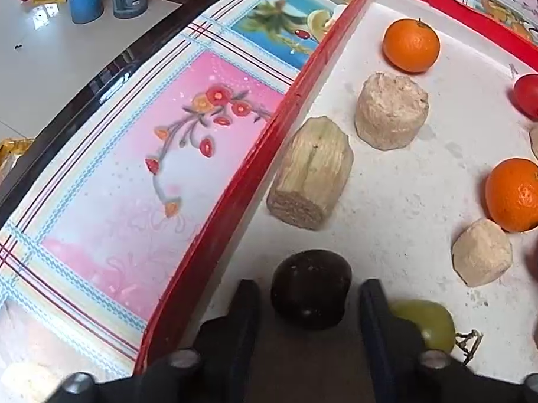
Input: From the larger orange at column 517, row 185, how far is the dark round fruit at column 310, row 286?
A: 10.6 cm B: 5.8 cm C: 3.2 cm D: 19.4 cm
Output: A
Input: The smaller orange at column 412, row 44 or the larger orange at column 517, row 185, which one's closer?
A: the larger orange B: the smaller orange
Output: A
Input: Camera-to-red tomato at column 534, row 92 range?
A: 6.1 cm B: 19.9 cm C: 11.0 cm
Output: B
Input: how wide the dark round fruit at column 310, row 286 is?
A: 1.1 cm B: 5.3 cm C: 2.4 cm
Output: C
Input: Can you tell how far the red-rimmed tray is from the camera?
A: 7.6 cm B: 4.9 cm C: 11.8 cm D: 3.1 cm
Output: C
